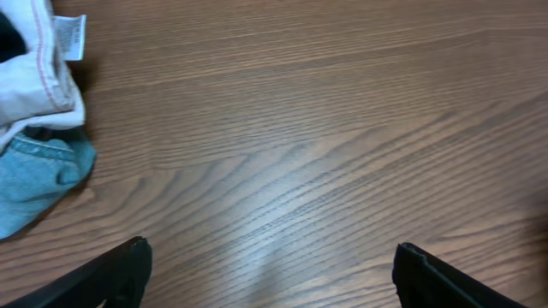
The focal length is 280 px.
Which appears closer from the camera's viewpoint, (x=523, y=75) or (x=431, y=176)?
(x=431, y=176)

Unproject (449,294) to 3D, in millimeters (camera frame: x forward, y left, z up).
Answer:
(67, -43, -34)

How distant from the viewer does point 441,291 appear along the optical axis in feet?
0.231

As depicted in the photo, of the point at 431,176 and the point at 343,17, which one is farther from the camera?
the point at 343,17

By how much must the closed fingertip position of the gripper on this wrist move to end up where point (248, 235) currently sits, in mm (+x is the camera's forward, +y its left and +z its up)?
(139, 21, -35)

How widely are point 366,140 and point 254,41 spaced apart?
0.161 meters

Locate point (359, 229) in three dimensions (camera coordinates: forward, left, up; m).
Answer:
(0.252, -0.077, -0.068)

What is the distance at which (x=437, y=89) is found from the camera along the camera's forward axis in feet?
1.060

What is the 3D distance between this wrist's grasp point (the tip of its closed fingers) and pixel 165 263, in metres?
0.157

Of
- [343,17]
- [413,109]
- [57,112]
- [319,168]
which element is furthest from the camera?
[343,17]

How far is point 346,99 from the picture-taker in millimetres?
297

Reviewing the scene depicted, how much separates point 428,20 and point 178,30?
31.4 centimetres

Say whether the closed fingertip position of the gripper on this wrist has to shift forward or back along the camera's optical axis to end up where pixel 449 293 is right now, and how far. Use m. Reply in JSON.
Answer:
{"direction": "back", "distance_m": 0.028}

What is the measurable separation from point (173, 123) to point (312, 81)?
0.489 ft

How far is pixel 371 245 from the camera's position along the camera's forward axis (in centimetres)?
24.9

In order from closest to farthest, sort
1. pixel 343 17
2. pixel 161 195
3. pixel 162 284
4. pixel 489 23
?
pixel 162 284
pixel 161 195
pixel 343 17
pixel 489 23

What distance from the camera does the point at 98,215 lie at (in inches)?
8.70

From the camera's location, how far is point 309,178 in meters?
0.261

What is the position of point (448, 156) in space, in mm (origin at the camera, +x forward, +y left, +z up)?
(294, -185, -2)

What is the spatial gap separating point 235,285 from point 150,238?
0.078 meters

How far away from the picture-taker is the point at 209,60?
0.286 meters

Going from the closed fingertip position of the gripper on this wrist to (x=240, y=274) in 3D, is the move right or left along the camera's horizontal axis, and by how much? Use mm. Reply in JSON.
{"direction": "left", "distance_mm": 27}

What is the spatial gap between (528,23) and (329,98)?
1.123 ft

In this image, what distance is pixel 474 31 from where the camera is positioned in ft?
1.207

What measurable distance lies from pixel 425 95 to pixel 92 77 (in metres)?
0.350

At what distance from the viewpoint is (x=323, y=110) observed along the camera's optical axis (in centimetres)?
28.8

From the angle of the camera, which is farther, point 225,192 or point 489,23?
point 489,23
